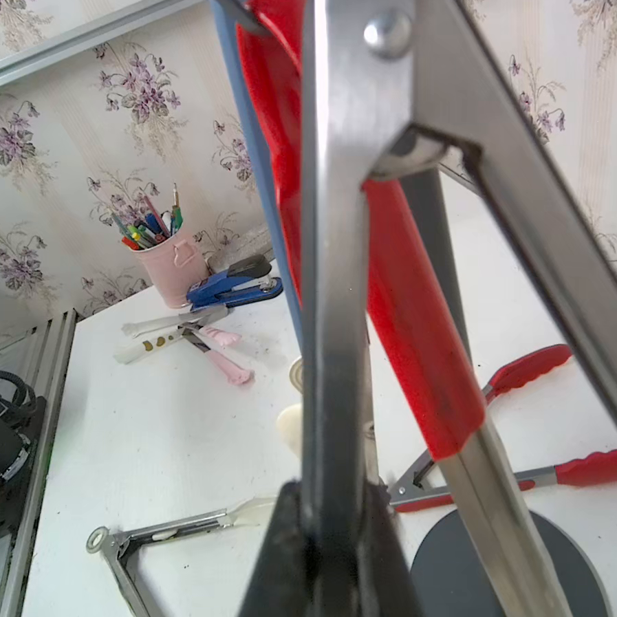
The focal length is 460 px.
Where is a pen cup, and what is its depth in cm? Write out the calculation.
Location: (175, 265)
Endpoints: (152, 281), (199, 250)
Size in the image = sqrt((199 - 152)^2 + (281 - 250)^2) = 56 px
Actual size ≈ 8.7 cm
Depth = focal length * actual size / size in the image = 460 * 8.7 / 56 = 71.5 cm
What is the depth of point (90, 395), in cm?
67.0
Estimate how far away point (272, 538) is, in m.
0.079
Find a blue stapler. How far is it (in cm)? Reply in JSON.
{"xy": [243, 285], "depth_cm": 72.8}
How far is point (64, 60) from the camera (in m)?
0.712
